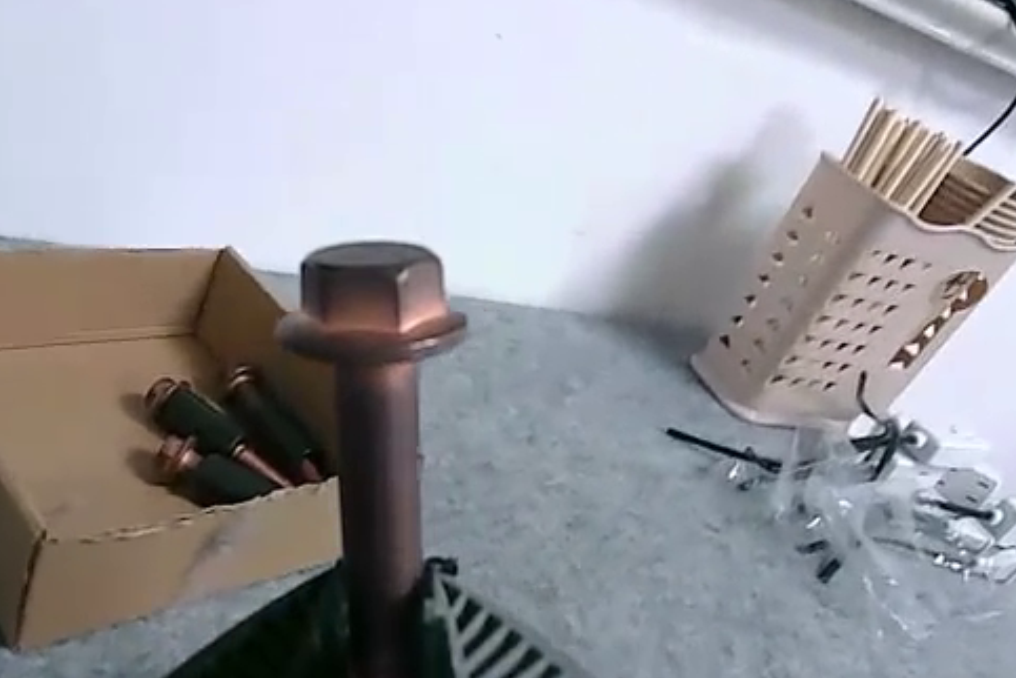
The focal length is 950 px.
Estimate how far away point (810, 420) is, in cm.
64.7
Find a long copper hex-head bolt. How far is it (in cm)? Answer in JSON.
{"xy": [377, 314], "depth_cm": 10.4}
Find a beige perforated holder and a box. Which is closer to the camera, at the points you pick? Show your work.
Beige perforated holder: at (859, 289), depth: about 57.9 cm
Box: at (17, 361), depth: about 39.0 cm
Comparison: 39.0 < 57.9
Closer: box
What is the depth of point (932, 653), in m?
0.48
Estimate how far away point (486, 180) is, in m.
0.56
